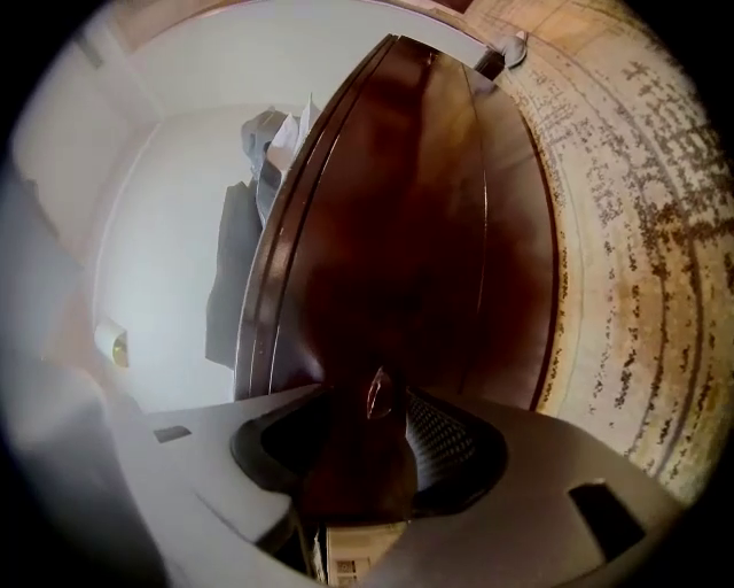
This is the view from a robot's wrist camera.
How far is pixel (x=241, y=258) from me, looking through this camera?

0.331 metres

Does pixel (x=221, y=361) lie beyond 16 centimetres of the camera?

yes

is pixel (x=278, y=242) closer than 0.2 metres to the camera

yes

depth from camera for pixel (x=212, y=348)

0.286 metres

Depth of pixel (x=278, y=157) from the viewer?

0.254 metres

